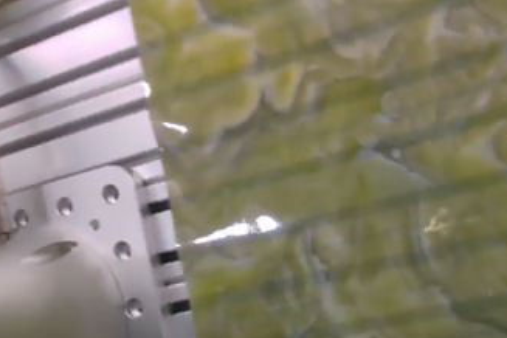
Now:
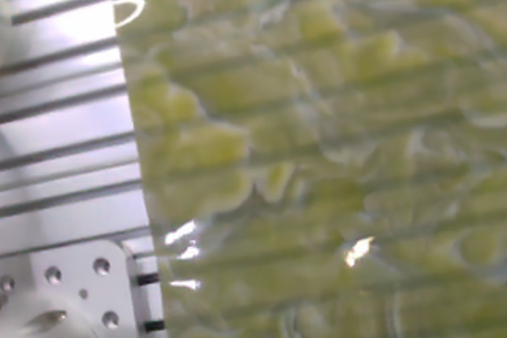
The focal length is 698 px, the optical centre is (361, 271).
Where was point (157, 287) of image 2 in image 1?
[169, 215]
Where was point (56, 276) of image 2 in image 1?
[68, 208]
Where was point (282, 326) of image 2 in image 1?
[300, 249]
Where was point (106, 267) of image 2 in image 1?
[115, 194]
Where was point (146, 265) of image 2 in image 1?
[157, 192]
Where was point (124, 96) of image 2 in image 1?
[126, 10]
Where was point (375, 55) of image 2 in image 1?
out of view
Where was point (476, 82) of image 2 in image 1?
out of view
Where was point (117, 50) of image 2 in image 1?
out of view
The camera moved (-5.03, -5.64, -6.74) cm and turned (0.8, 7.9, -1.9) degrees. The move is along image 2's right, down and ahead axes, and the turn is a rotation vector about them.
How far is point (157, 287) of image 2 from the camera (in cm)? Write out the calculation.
Match in image 1: (169, 215)
Lens distortion: small
Without the rotation = (169, 215) rotated by (-0.8, -7.9, 1.9) degrees = (63, 214)
Disparity in x = 63 − 157 = -94 px
Pixels from centre = 63 − 361 = -298 px
Depth = (focal length × move right − pixels from centre × move ahead) ÷ disparity = (698 × (-5.03) − (-298) × (-6.74)) ÷ (-94) = (-3510.94 − 2008.52) ÷ (-94) = -5519.46 ÷ (-94) = 58.7 cm
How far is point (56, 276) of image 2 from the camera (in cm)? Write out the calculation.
Match in image 1: (68, 208)
Lens distortion: small
Without the rotation = (68, 208) rotated by (-0.8, -7.9, 1.9) degrees = (-50, 202)
Disparity in x = -50 − 56 = -106 px
Pixels from centre = -50 − 361 = -411 px
Depth = (focal length × move right − pixels from centre × move ahead) ÷ disparity = (698 × (-5.03) − (-411) × (-6.74)) ÷ (-106) = (-3510.94 − 2770.14) ÷ (-106) = -6281.08 ÷ (-106) = 59.3 cm
